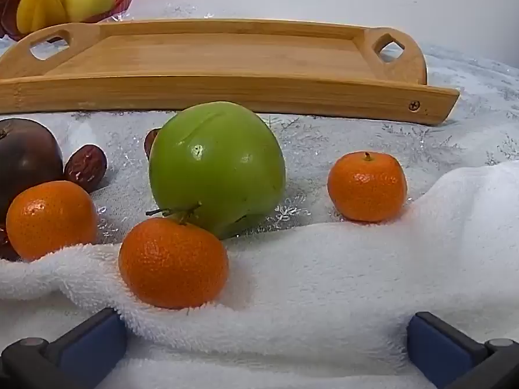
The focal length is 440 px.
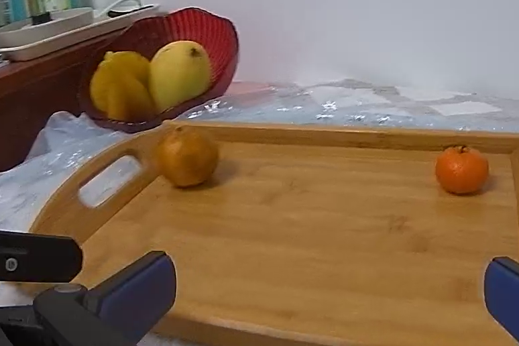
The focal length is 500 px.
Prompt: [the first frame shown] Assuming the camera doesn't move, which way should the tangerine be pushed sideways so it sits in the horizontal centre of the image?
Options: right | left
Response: right

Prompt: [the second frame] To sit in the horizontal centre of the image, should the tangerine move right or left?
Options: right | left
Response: left

